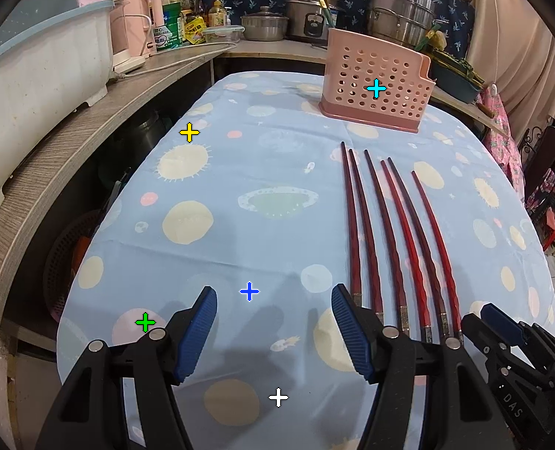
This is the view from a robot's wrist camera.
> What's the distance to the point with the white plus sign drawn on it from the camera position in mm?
114
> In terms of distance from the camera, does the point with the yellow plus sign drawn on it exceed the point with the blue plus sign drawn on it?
Yes
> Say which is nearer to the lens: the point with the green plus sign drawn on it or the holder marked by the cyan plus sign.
point with the green plus sign drawn on it
